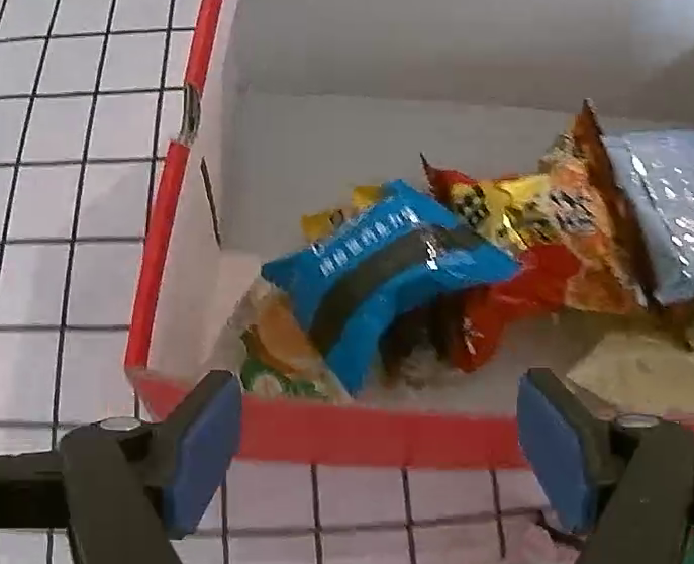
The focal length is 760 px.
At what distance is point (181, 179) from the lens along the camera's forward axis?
259mm

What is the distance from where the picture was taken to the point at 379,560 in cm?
30.2

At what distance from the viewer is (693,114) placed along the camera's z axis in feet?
1.325

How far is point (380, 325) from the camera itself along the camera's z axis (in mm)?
285

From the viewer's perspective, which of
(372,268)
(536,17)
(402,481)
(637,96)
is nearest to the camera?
(372,268)

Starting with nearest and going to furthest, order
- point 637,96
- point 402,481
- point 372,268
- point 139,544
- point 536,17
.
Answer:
1. point 139,544
2. point 372,268
3. point 402,481
4. point 536,17
5. point 637,96

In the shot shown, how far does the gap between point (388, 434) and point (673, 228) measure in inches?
5.59

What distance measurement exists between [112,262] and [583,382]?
22.6 centimetres

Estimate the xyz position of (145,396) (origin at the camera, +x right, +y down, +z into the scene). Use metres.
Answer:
(-0.065, 0.038, 0.239)

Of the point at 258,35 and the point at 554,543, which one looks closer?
the point at 554,543

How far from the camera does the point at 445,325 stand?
31.6cm

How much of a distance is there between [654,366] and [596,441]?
0.730 ft

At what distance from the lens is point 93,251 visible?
360 millimetres

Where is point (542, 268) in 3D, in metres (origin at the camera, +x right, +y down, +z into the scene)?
(0.083, -0.005, 0.315)

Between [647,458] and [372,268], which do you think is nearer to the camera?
[647,458]

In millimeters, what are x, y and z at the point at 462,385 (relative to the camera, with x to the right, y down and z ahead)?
(51, 47, 333)

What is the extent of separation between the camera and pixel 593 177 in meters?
0.313

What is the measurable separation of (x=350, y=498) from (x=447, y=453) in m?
0.056

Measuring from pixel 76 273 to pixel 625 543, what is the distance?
327mm

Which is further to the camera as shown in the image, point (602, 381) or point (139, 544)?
point (602, 381)

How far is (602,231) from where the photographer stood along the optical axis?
0.300m

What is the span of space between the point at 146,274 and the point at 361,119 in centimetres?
19.9

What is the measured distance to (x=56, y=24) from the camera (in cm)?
42.6
